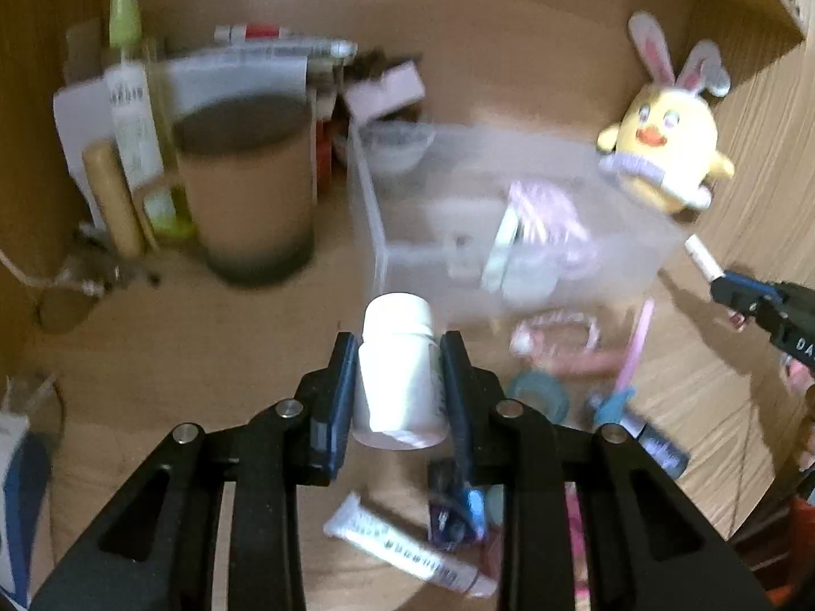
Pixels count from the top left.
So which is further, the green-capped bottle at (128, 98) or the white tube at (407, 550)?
The green-capped bottle
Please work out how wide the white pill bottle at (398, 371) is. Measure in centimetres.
Approximately 2.5 cm
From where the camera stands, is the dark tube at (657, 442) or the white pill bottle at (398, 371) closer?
The white pill bottle
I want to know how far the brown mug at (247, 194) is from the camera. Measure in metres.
Approximately 0.183 m
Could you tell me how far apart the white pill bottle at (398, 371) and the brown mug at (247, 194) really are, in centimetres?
Approximately 13.8 cm
